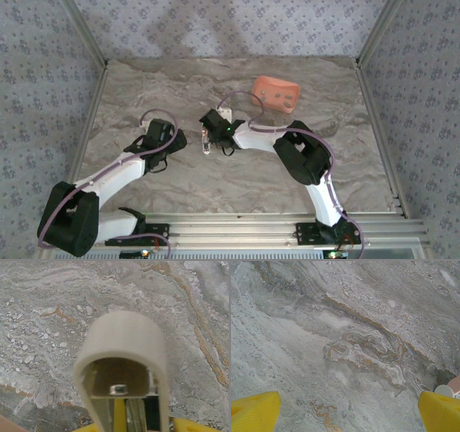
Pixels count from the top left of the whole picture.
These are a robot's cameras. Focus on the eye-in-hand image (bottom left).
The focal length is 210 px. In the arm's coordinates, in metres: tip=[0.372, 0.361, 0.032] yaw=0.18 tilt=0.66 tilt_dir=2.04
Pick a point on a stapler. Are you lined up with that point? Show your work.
Stapler: pixel (122, 345)
Where the gripper would land if lowered straight down: (141, 430)
Offset right in the image ≈ 0.008 m, ignoring height (the point only appears left of the landing spot because of the viewpoint)
Offset up in the image ≈ 0.027 m
Image right, in the arm's axes = (cos(yaw), sin(yaw)) = (cos(0.18), sin(0.18)) = (0.984, 0.179)
Image up, in the arm's axes = (-sin(yaw), cos(yaw)) = (-0.179, 0.984)
Move = offset right × image right + offset up × image up = 0.008 × (0.984, 0.179) + 0.027 × (-0.179, 0.984) = (0.003, 0.028) m
Target = tip + move = (0.372, 0.361) + (0.003, 0.028) = (0.375, 0.389) m
Distance to move = √(0.003² + 0.028²) = 0.028 m
Lined up (within 0.02 m)? 0.028 ≥ 0.02, so no
